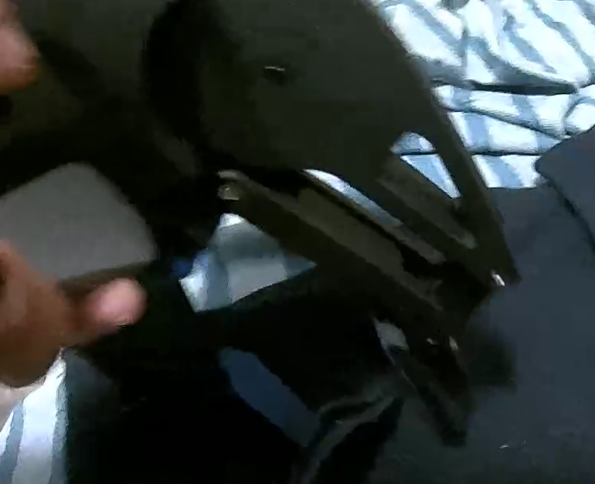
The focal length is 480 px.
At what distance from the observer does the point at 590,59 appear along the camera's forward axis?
1.018ft

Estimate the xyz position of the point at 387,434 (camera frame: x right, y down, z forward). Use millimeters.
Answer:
(34, 71, 165)

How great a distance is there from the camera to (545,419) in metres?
0.15

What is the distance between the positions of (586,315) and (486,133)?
0.14 m

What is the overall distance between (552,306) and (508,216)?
0.178ft

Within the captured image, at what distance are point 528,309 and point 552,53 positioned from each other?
248 millimetres

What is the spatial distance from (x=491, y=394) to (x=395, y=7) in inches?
11.67

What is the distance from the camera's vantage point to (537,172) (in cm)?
24.3

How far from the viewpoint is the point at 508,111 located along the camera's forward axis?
11.39 inches

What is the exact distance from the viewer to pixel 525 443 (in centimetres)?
15.1

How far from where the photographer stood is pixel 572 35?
336 millimetres

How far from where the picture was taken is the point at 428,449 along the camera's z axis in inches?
6.25

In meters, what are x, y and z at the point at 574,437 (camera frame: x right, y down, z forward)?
(0.107, 0.067, 0.148)

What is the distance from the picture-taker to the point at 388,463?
0.519ft

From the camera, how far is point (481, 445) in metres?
0.15

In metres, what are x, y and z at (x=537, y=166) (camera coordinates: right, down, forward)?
(0.131, -0.050, 0.242)
